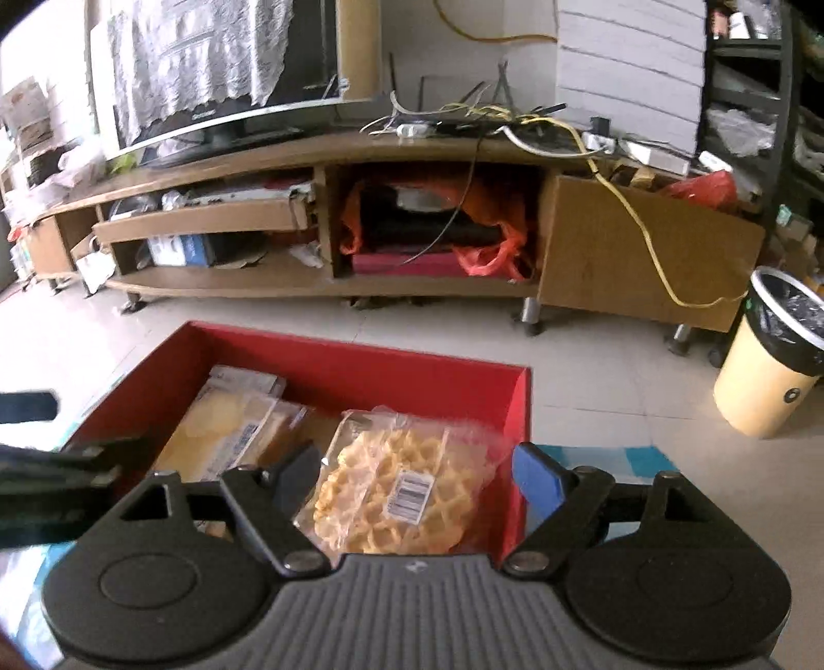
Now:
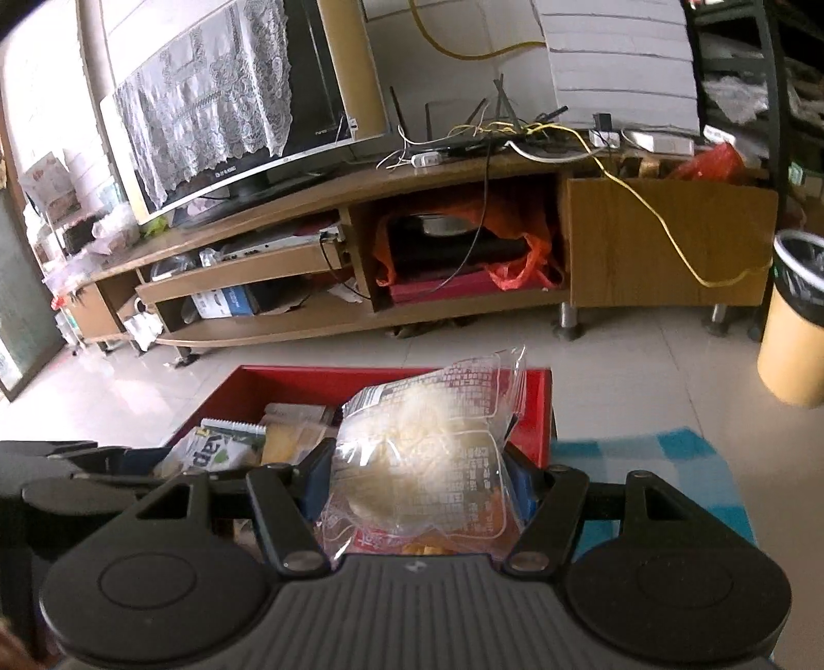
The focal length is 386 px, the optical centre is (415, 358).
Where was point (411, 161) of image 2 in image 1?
[397, 130]
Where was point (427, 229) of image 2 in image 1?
[401, 202]
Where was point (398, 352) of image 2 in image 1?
[352, 324]
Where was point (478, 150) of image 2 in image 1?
[469, 130]
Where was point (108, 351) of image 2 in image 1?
[58, 289]
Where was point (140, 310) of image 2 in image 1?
[95, 249]
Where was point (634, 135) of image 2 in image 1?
[630, 145]
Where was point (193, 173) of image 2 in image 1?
[171, 112]
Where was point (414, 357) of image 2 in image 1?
[368, 331]
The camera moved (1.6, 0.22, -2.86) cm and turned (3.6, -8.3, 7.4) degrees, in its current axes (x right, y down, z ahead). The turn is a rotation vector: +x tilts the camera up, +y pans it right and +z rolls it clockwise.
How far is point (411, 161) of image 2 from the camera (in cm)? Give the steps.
In image 1: (397, 130)
Lens distortion: too large to triangulate
Depth by eye ≈ 67.9 cm
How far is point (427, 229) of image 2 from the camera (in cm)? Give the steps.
In image 1: (401, 202)
Lens distortion: too large to triangulate
Depth by eye ≈ 74.5 cm
